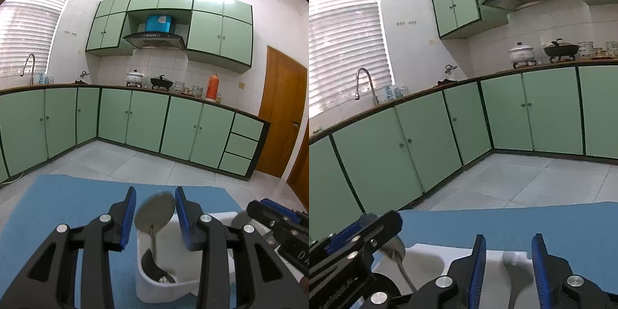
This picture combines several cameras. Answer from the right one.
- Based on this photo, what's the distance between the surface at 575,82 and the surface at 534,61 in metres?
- 0.61 m
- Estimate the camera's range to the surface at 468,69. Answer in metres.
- 2.61 m
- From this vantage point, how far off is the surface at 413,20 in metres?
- 2.03 m
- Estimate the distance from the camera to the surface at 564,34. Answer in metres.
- 1.71 m
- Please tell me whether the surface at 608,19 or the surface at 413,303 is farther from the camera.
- The surface at 608,19
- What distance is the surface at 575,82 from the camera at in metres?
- 1.35 m
